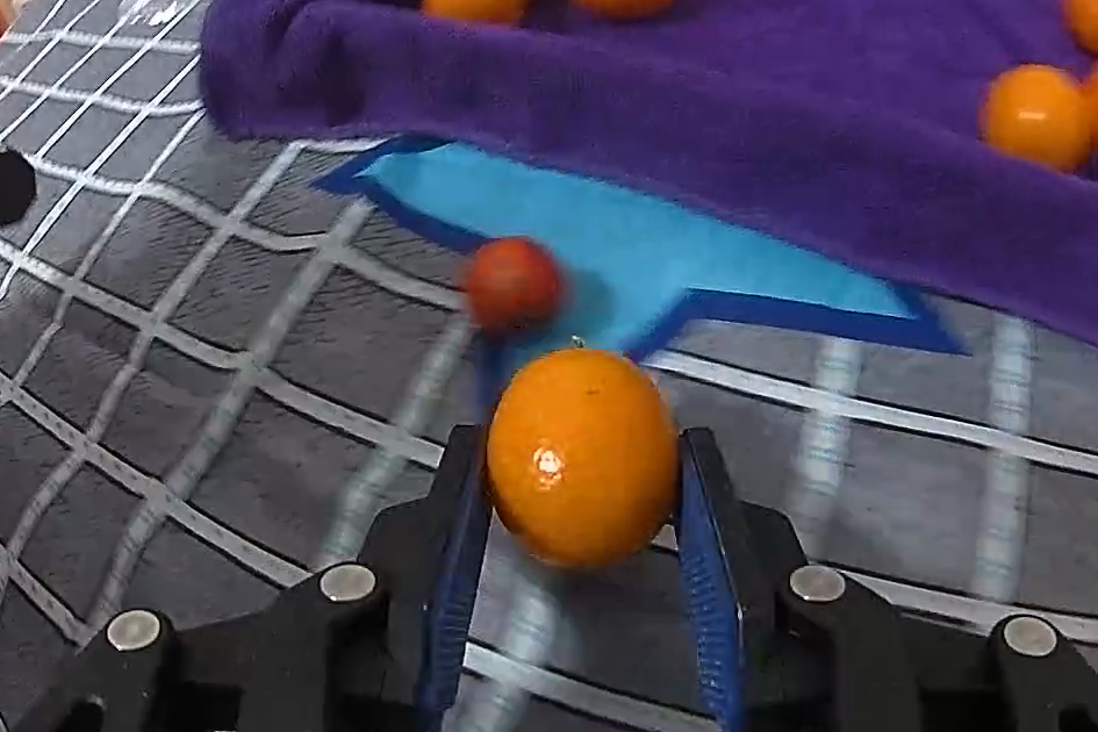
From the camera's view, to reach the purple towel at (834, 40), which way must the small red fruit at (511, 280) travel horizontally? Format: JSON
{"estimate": "right"}
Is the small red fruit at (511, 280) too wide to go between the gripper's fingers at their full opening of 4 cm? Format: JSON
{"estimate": false}
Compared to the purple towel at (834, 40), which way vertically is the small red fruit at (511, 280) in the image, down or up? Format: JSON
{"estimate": "down"}
